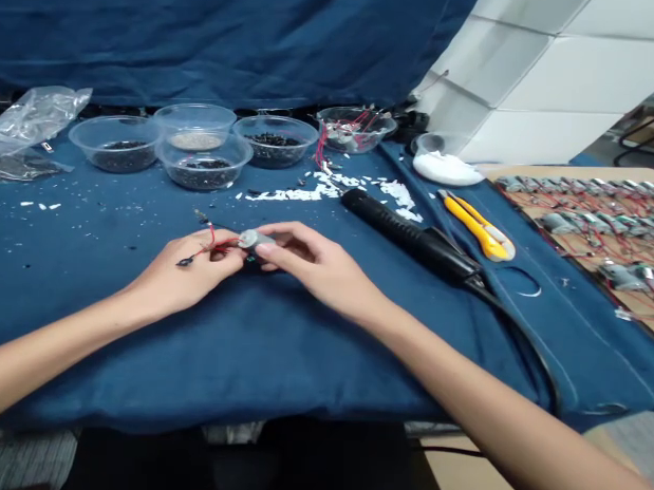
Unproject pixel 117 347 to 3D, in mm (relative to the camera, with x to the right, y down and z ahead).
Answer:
(-181, 122, 270)

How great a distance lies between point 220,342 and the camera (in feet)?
0.999

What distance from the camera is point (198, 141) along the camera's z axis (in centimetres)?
54.0

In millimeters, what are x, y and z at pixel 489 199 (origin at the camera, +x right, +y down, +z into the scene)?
(241, -100, 601)

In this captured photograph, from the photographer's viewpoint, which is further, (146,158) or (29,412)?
(146,158)

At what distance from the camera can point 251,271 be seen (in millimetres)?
361

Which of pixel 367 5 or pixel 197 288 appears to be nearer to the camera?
pixel 197 288

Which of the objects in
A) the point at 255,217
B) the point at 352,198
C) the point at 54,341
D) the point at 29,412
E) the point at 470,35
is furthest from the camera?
the point at 470,35

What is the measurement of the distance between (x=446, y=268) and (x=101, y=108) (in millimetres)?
692

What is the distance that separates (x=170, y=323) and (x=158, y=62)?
1.884 ft

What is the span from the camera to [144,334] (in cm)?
28.6

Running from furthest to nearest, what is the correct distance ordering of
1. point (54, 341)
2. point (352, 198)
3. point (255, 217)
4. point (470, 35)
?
point (470, 35) → point (352, 198) → point (255, 217) → point (54, 341)

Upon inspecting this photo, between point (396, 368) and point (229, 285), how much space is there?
179mm

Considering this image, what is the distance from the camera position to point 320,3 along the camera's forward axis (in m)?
0.453

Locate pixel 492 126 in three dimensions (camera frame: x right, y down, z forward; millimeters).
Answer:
(260, -261, 611)

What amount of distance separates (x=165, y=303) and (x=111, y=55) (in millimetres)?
569

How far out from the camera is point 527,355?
394 millimetres

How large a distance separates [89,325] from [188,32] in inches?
23.31

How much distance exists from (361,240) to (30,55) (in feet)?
2.178

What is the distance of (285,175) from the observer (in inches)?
20.59

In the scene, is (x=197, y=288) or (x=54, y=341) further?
(x=197, y=288)

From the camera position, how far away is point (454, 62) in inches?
24.75

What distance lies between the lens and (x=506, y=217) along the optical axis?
572 mm
